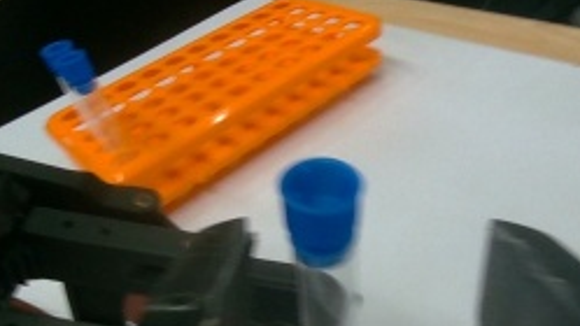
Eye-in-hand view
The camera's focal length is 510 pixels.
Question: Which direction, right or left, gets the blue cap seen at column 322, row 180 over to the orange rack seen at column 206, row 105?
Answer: left

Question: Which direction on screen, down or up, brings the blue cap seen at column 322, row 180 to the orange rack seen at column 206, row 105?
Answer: up

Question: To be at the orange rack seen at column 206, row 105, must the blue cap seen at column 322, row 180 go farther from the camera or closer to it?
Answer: farther

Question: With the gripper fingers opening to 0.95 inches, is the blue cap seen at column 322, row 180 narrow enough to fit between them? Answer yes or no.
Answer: yes

